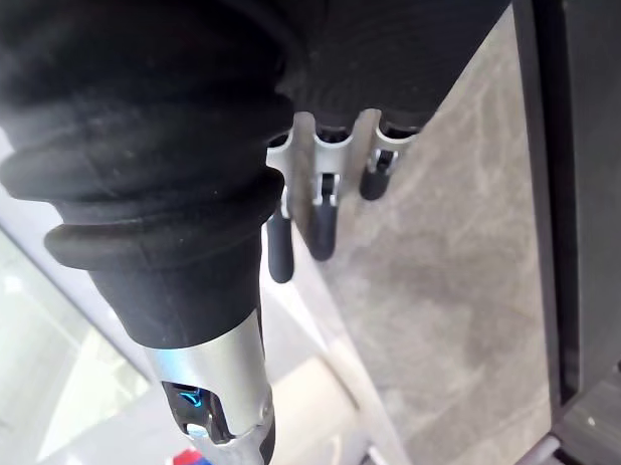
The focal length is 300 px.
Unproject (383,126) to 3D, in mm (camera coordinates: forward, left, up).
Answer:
(119, -28, 41)

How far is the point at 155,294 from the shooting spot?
0.193 ft

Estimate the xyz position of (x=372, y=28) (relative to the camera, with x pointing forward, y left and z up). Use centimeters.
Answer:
(6.5, -1.3, 4.2)

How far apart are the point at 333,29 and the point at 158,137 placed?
0.042 m

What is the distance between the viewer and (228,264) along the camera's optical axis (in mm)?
63

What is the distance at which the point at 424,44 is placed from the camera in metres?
0.071

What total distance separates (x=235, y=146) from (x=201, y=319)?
0.122 feet

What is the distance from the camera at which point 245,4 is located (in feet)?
0.156

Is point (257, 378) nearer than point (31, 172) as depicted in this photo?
No

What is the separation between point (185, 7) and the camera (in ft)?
0.138

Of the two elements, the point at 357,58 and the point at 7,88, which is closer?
the point at 7,88

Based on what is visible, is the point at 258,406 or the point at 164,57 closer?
the point at 164,57

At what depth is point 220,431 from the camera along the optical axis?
7.9 cm

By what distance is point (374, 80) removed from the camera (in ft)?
0.265

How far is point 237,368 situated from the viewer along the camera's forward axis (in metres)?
0.074

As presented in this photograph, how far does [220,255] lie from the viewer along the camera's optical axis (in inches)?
2.38

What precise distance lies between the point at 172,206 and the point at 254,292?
0.031 meters

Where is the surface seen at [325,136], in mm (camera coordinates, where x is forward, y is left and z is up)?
(123, -6, 38)

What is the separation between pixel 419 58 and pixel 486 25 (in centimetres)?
1.4

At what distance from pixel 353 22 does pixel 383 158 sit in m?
0.078

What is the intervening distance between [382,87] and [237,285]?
64 mm
